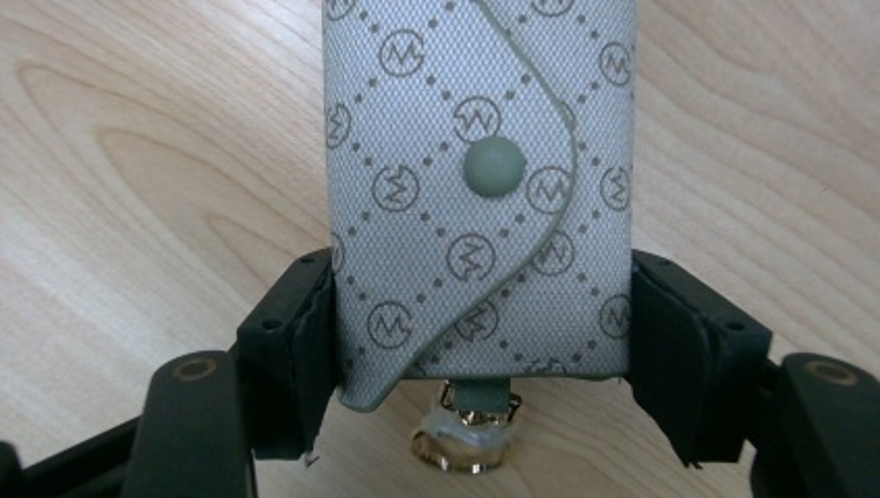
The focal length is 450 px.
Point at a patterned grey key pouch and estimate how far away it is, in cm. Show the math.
Location: (478, 88)
Endpoints: (331, 205), (627, 205)
Size in pixels = 627 - 331 = 296 px
Real size ≈ 5.4 cm
Depth = focal length · real size / size in pixels = 450 · 5.4 / 296 = 8.2 cm
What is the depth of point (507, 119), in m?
0.077
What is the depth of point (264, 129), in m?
0.129
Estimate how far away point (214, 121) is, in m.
0.128
